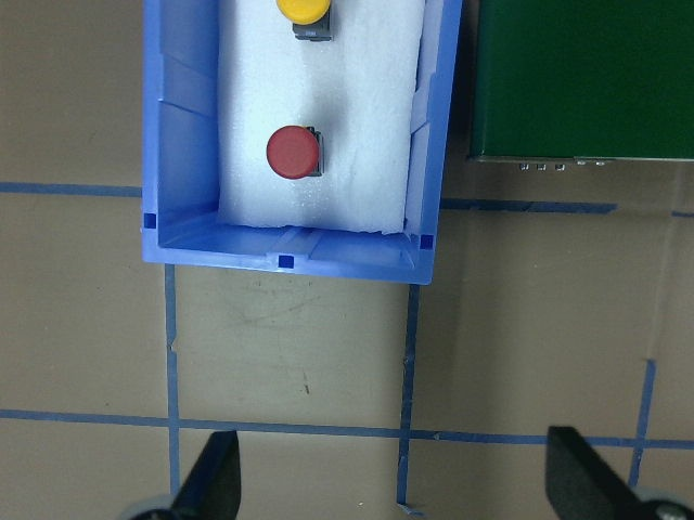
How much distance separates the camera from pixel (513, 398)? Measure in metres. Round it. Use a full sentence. The z-distance from the camera to pixel (513, 398) is 0.51 metres.
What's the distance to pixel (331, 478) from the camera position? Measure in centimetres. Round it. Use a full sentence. Pixel (331, 478) lies at roughly 53 centimetres from the camera.
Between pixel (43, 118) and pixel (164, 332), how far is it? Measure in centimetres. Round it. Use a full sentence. The real-world distance between pixel (164, 332) and pixel (43, 118) is approximately 23 centimetres.
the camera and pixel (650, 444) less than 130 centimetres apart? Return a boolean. true
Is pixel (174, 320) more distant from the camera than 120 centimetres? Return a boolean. false
